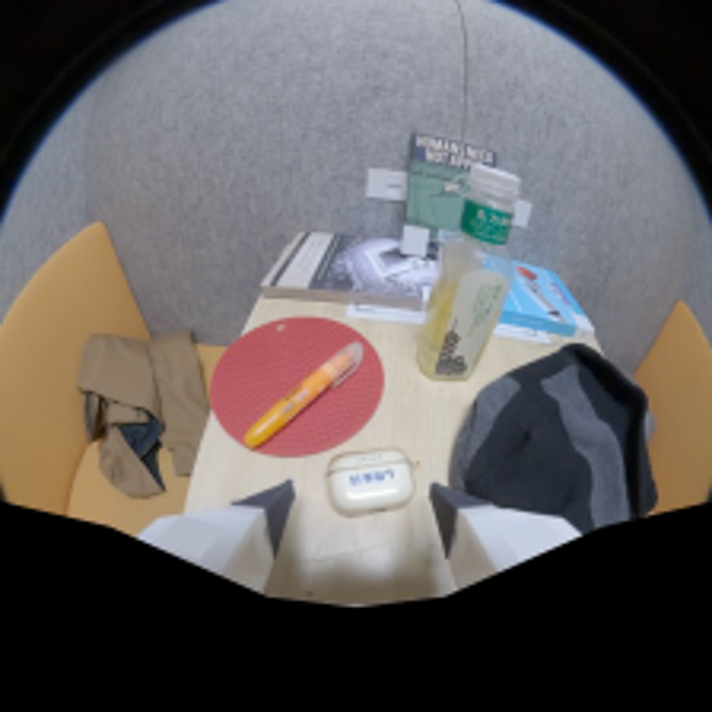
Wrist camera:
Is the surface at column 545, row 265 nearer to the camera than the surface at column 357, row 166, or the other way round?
surface at column 357, row 166
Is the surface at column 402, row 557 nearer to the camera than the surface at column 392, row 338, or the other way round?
surface at column 402, row 557
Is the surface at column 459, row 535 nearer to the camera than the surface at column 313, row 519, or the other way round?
surface at column 459, row 535
